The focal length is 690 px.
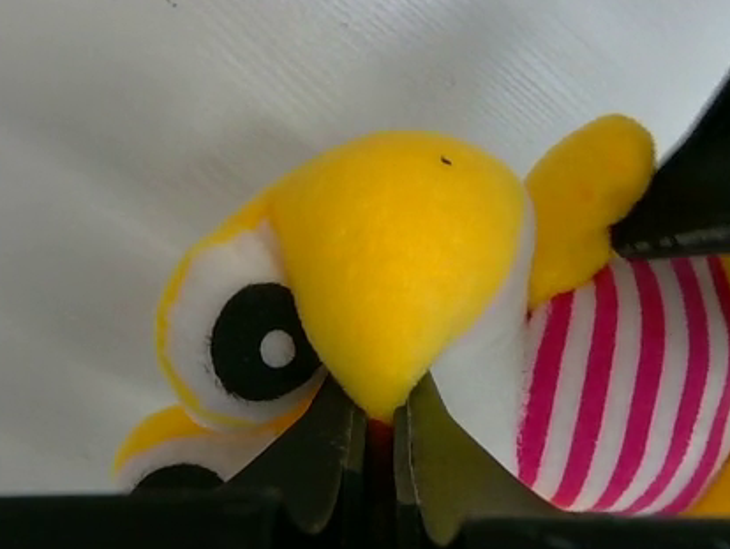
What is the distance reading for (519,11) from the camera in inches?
11.73

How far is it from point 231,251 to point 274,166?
15.0cm

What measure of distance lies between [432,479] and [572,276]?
9.0cm

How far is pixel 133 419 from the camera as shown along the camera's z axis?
27.8 centimetres

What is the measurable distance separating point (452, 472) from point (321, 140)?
0.215m

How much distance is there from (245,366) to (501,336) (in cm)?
5.4

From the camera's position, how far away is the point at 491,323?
142mm

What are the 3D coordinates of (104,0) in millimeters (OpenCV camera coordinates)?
(-93, -98, 249)

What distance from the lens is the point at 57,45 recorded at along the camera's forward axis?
0.811 feet

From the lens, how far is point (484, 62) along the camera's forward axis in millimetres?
297

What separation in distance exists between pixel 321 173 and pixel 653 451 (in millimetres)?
100

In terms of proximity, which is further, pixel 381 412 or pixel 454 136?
pixel 454 136

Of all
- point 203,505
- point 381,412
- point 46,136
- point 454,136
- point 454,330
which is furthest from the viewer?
point 454,136

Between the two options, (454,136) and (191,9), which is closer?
(191,9)

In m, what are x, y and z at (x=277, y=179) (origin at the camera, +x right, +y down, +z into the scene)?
(-0.035, -0.038, 0.279)

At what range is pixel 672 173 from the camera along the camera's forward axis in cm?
15.5

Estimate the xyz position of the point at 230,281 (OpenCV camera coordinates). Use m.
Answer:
(-0.026, 0.001, 0.133)

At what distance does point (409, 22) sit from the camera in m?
0.284

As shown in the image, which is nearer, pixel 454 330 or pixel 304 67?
pixel 454 330

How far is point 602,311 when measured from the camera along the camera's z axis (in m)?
0.159

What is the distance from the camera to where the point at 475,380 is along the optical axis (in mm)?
144

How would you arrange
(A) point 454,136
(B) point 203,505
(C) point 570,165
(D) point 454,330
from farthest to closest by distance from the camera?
(A) point 454,136
(C) point 570,165
(D) point 454,330
(B) point 203,505

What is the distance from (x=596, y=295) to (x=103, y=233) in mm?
186
